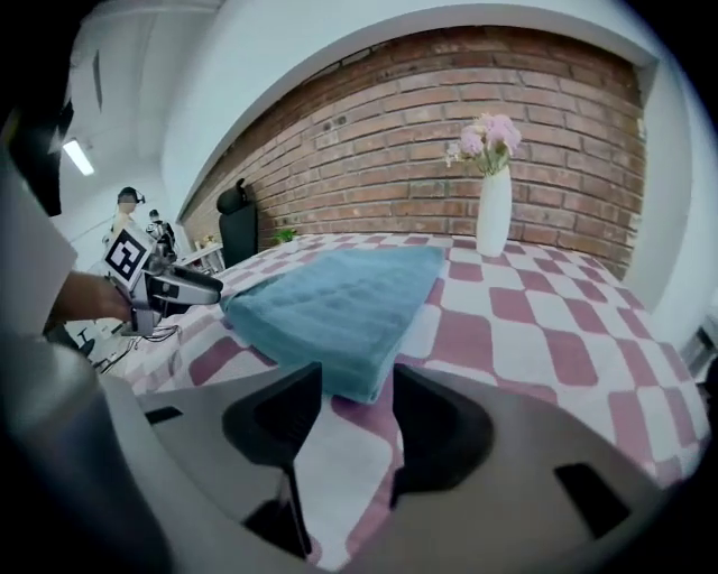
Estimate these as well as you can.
From the camera, point (325, 230) is more distant than point (493, 166) by 20.4 inches.
The straight-line distance between the towel located at (337, 297) and point (394, 425) is 7.2 inches.
Seen from the camera, the towel located at (337, 297) lies at a depth of 10.1 inches.
The depth of point (435, 169) is 17.2 inches.
Behind point (394, 425), at a greater camera distance, sits point (229, 351), by 3.5 inches.
Going straight from point (229, 351) to point (435, 169) covers 25.9 inches.
Between point (275, 251) and point (248, 269), the more distant from the lens is point (275, 251).
